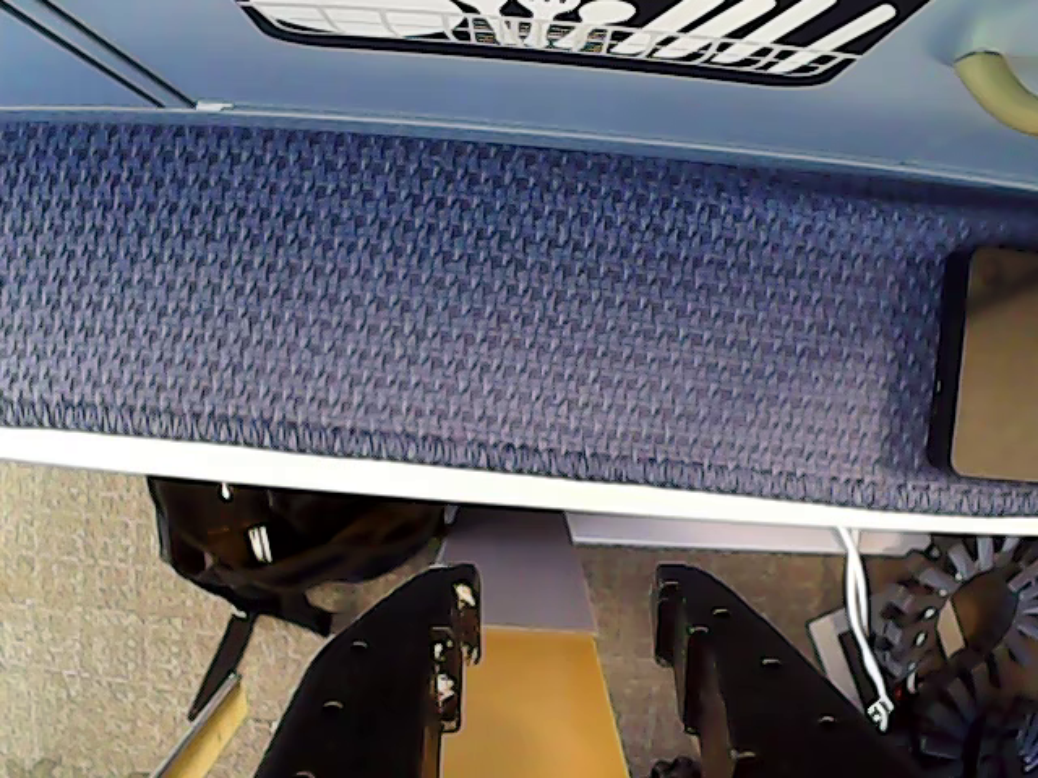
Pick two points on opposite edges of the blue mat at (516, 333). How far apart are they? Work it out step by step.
Physical size ≈ 7.1 cm
Edge pixels: (504, 469), (534, 151)
Size in pixels = √((534 − 504)² + (469 − 151)²) = 319 px
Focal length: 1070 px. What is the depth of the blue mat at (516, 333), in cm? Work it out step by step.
Depth = focal length × physical size / size in pixels = 1070 × 7.1 / 319 = 23.8 cm
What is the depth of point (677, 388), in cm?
23.6
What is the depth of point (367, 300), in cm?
23.3
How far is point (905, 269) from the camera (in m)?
0.233
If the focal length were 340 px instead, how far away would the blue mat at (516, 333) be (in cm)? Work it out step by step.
Depth = focal length × physical size / size in pixels = 340 × 7.1 / 319 = 7.6 cm
